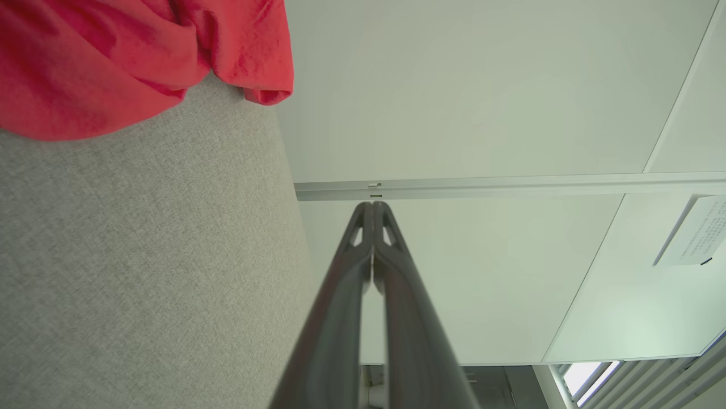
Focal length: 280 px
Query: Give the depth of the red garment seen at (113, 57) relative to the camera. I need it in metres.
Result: approximately 0.117 m
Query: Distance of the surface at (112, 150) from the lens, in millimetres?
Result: approximately 146 mm
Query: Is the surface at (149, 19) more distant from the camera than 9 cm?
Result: yep
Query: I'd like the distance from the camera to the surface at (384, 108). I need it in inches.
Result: approximately 27.0 in
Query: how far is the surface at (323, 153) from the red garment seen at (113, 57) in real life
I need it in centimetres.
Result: approximately 64.3 cm
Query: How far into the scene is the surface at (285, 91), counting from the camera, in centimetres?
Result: approximately 25.4 cm
